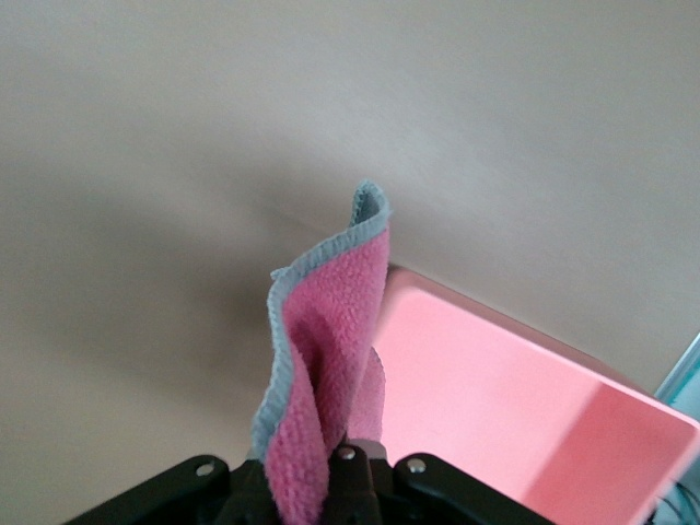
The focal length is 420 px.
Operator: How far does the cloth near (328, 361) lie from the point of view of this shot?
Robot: 4.9 in
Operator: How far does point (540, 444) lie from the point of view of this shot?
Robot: 16.1 in
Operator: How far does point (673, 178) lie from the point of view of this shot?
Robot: 13.9 in
